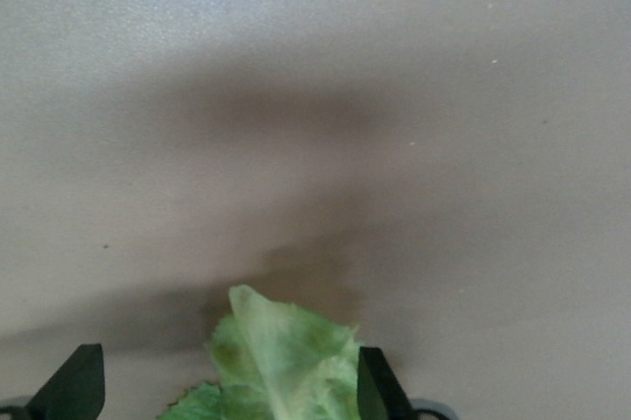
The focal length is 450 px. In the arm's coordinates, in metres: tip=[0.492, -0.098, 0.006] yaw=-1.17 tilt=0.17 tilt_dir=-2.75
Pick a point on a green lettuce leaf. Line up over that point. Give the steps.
Green lettuce leaf: at (279, 392)
Going straight down, the gripper lands at: (235, 354)
Offset right in the image: about 0.016 m
Offset up in the image: about -0.005 m
Image right, in the arm's axes = (cos(yaw), sin(yaw)) = (cos(-1.17), sin(-1.17)) = (0.390, -0.921)
Image up, in the arm's axes = (-sin(yaw), cos(yaw)) = (0.921, 0.390)
Move = offset right * image right + offset up * image up = 0.016 * (0.390, -0.921) + (-0.005) * (0.921, 0.390) = (0.002, -0.017) m
New position = tip + move = (0.492, -0.098) + (0.002, -0.017) = (0.494, -0.115) m
Length of the move = sqrt(0.002^2 + (-0.017)^2) = 0.017 m
Lined up already (within 0.02 m)? 0.017 < 0.02, so yes
